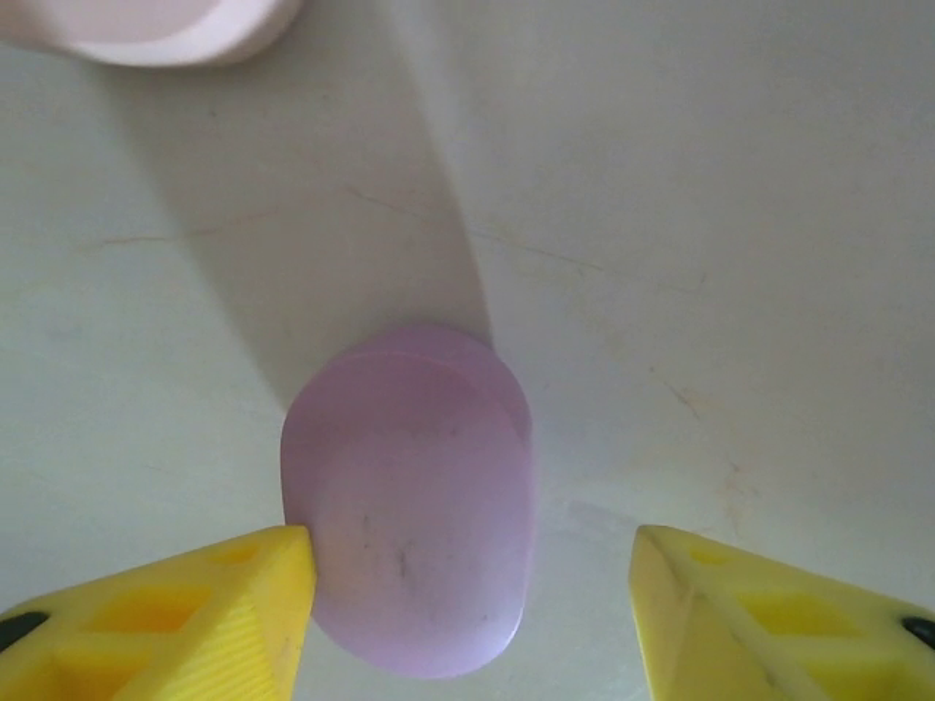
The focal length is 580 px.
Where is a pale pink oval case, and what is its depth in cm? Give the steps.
Pixel: (406, 451)
Edge pixels: (284, 501), (532, 501)
Size in pixels = 532 − 284 = 248 px
Physical size ≈ 3.9 cm
Distance from the camera = focal length × physical size ÷ size in pixels = 580 × 3.9 ÷ 248 = 9.1 cm
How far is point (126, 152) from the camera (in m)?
0.10
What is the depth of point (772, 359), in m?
0.10
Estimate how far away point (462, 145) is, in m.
0.10
